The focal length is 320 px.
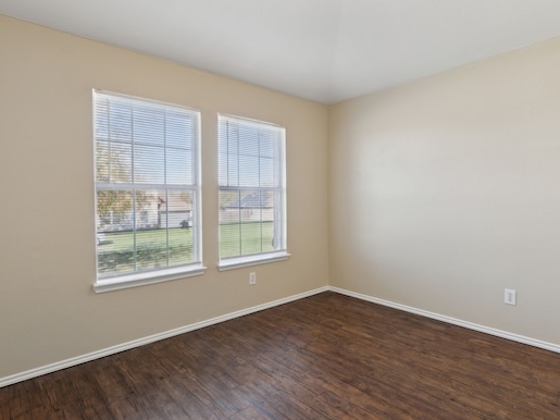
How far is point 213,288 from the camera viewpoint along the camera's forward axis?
321 cm

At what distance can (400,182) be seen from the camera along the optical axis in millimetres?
3509

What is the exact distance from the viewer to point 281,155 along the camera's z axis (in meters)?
3.83

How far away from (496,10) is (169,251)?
3.24 metres

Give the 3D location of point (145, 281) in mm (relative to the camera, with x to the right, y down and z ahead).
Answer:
(-1146, 605, 2743)

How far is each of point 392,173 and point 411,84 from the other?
96 centimetres

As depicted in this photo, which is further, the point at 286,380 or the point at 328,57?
the point at 328,57

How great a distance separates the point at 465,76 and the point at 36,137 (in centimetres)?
360

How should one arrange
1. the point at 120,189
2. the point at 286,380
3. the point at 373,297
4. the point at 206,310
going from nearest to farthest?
1. the point at 286,380
2. the point at 120,189
3. the point at 206,310
4. the point at 373,297

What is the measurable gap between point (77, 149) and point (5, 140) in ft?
1.34

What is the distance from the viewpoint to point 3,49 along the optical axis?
214 centimetres

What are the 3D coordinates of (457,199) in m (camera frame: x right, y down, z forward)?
(1.72, -0.10, 3.07)

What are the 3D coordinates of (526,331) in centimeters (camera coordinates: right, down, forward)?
(208, 102, 268)

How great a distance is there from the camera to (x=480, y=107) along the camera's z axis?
2876mm

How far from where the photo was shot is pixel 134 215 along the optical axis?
2.75 meters

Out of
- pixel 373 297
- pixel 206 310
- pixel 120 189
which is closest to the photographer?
pixel 120 189

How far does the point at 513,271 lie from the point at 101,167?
3557 mm

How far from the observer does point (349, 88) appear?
365 centimetres

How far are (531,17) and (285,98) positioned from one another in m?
2.31

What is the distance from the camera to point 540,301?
2603 mm

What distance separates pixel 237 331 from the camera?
3023mm

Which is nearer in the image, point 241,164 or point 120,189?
point 120,189

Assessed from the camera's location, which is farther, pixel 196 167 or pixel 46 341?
pixel 196 167
